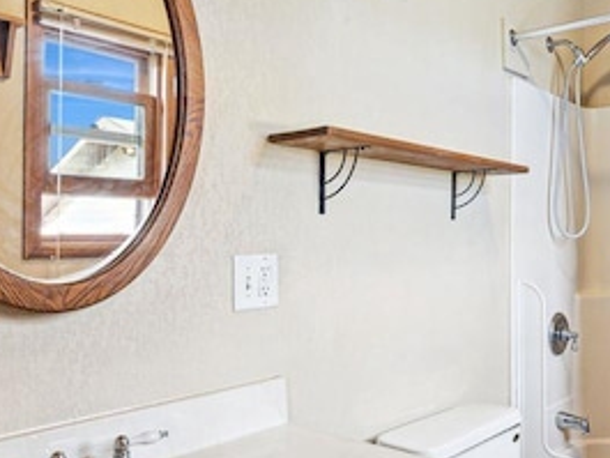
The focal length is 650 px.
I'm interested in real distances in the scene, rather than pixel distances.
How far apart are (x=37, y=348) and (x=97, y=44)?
533 millimetres

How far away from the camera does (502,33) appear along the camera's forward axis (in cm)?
222

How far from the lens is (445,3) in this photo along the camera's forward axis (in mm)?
1976

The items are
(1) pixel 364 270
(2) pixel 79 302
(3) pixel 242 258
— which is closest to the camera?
(2) pixel 79 302

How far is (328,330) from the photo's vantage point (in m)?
1.60

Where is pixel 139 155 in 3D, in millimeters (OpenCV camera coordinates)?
(-289, -134, 1279)

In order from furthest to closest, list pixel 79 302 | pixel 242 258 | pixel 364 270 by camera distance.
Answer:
pixel 364 270
pixel 242 258
pixel 79 302

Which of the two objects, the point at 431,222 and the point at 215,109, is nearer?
the point at 215,109

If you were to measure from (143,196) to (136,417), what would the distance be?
0.40 meters

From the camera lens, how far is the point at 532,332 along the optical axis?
230cm

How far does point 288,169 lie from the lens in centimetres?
153

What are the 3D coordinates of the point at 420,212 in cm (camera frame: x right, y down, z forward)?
(34, -5, 186)

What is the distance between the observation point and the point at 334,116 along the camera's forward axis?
1.63 metres

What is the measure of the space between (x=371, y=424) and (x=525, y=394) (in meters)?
0.84

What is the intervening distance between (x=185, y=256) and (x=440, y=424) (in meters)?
0.85

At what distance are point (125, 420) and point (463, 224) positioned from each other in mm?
1184

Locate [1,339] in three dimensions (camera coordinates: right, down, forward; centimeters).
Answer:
(-46, 18, 114)

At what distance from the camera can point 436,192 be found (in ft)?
6.29

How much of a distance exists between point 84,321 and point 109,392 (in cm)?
14

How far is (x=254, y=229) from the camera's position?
1.47 m

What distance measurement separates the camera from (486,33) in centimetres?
215

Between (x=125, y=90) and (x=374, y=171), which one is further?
(x=374, y=171)

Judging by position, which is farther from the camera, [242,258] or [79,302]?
[242,258]
